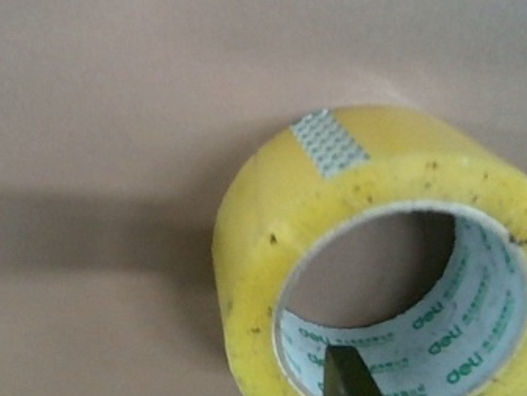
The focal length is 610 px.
Looking at this frame, should the TCP go left to align with the tape at column 463, row 356?
A) Yes B) No
Answer: B
Along the approach direction, how far must the gripper still advance to reach the tape at column 463, row 356?
A) 3 centimetres B) 5 centimetres C) 8 centimetres
Answer: A
